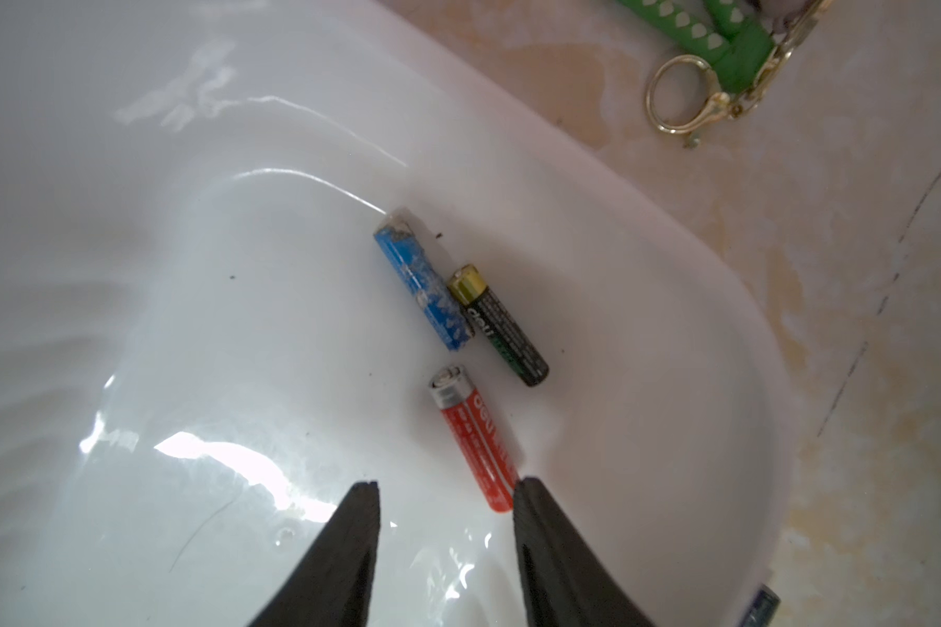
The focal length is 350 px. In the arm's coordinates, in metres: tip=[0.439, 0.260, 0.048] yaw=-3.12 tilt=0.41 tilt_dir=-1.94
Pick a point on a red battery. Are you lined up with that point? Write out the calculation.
Red battery: at (455, 393)
Where the gripper would land: (431, 453)
Error right in the picture ≈ 0.006 m
Error up in the picture ≈ 0.024 m
Picture right, in the arm's axes = (cos(yaw), sin(yaw)) = (cos(-3.12), sin(-3.12)) = (-1.000, -0.022)
Picture up, in the arm's axes = (-sin(yaw), cos(yaw)) = (0.022, -1.000)
Move = error right × picture right + error up × picture up = 0.006 × (-1.000, -0.022) + 0.024 × (0.022, -1.000) = (-0.005, -0.024) m
Target = tip + move = (0.439, 0.260) + (-0.005, -0.024) = (0.434, 0.236) m
Length of the move = √((-0.005)² + (-0.024)²) = 0.025 m
Lined up (within 0.02 m)? 0.025 ≥ 0.02, so no
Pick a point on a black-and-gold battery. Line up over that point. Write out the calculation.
Black-and-gold battery: at (489, 316)
Where the gripper would land: (431, 453)
Error right in the picture ≈ 0.017 m
Error up in the picture ≈ 0.047 m
Picture right, in the arm's axes = (cos(yaw), sin(yaw)) = (cos(-3.12), sin(-3.12)) = (-1.000, -0.022)
Picture up, in the arm's axes = (-sin(yaw), cos(yaw)) = (0.022, -1.000)
Move = error right × picture right + error up × picture up = 0.017 × (-1.000, -0.022) + 0.047 × (0.022, -1.000) = (-0.016, -0.047) m
Target = tip + move = (0.439, 0.260) + (-0.016, -0.047) = (0.423, 0.213) m
Length of the move = √((-0.016)² + (-0.047)²) = 0.050 m
Already lined up (within 0.02 m)? 0.050 ≥ 0.02, so no
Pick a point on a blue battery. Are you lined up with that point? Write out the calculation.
Blue battery: at (395, 238)
Where the gripper would land: (431, 453)
Error right in the picture ≈ -0.013 m
Error up in the picture ≈ 0.068 m
Picture right, in the arm's axes = (cos(yaw), sin(yaw)) = (cos(-3.12), sin(-3.12)) = (-1.000, -0.022)
Picture up, in the arm's axes = (-sin(yaw), cos(yaw)) = (0.022, -1.000)
Move = error right × picture right + error up × picture up = -0.013 × (-1.000, -0.022) + 0.068 × (0.022, -1.000) = (0.014, -0.068) m
Target = tip + move = (0.439, 0.260) + (0.014, -0.068) = (0.453, 0.192) m
Length of the move = √(0.014² + (-0.068)²) = 0.069 m
Lined up (within 0.02 m)? 0.069 ≥ 0.02, so no
